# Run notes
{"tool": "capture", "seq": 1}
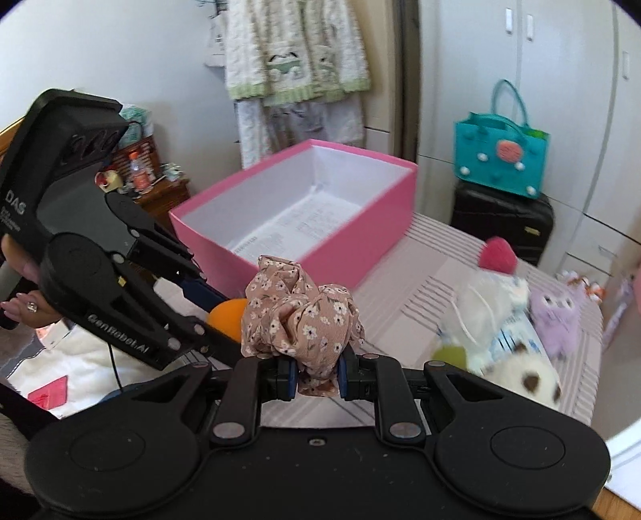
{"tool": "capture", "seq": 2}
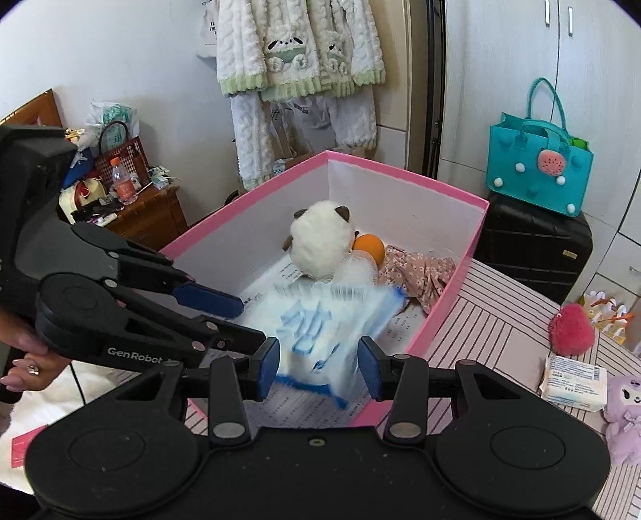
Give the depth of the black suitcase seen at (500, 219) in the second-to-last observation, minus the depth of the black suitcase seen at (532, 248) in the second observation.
12.8 cm
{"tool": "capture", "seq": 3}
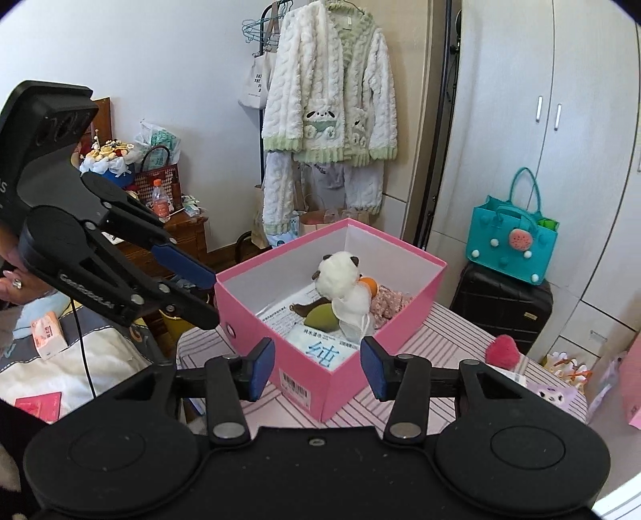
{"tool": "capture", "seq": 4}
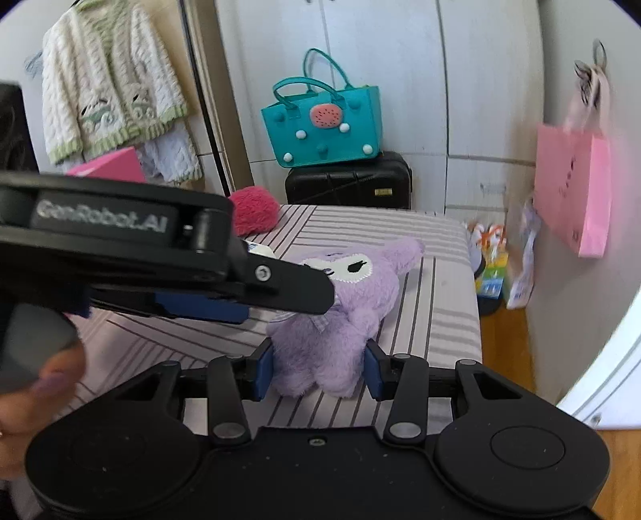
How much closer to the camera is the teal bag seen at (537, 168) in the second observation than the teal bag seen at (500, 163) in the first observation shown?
15.7 cm
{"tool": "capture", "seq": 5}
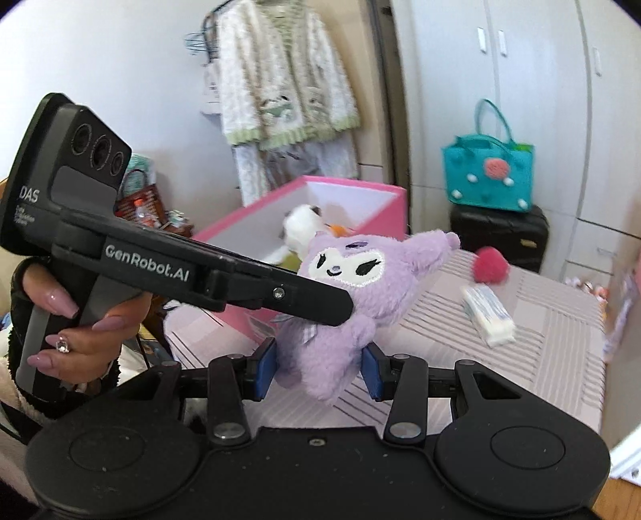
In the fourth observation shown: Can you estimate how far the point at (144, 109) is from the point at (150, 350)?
About 107.4 cm
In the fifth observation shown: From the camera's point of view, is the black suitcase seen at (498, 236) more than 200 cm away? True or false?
False
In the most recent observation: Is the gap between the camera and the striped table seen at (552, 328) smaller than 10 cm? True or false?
False
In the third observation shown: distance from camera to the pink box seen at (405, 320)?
About 37.2 cm
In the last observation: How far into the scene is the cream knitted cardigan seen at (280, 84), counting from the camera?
About 90.1 cm
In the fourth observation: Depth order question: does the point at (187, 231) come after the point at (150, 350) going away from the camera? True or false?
False
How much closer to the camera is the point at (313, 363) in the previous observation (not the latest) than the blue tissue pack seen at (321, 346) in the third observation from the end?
27.6 cm
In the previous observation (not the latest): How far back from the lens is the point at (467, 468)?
About 4.0 cm
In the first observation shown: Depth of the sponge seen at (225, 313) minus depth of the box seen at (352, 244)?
About -12.5 cm
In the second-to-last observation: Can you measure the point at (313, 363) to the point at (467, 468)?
About 9.5 cm
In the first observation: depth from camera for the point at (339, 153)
About 46.6 cm
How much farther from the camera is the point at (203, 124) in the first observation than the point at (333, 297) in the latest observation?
119.6 cm
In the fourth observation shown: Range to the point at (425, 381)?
About 7.9 cm
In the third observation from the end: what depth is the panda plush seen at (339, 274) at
About 47.7 cm
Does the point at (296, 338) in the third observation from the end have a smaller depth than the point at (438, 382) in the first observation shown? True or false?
False
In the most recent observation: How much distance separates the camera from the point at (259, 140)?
About 95.6 cm
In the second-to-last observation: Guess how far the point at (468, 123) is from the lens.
About 75.7 cm
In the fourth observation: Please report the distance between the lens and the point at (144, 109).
About 83.5 cm
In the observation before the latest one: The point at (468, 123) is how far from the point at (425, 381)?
About 95.9 cm
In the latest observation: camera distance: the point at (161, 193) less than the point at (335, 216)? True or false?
False
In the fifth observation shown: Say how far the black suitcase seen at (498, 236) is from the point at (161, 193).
About 149.4 cm
